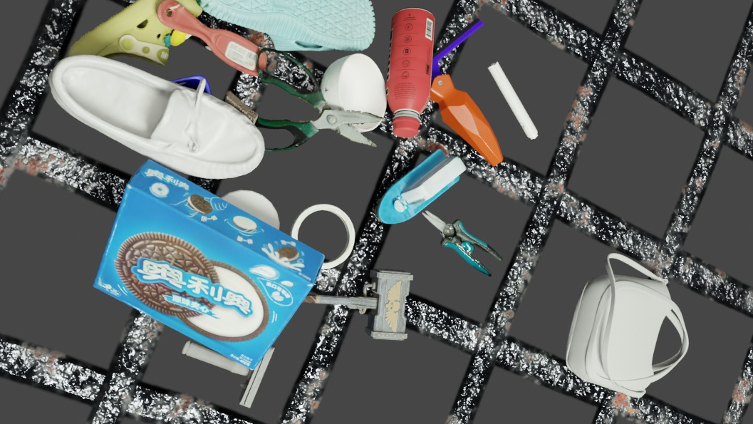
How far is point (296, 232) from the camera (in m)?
0.927
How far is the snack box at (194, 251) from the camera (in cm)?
79.6
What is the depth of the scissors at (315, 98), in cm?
85.4
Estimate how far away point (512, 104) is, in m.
0.990
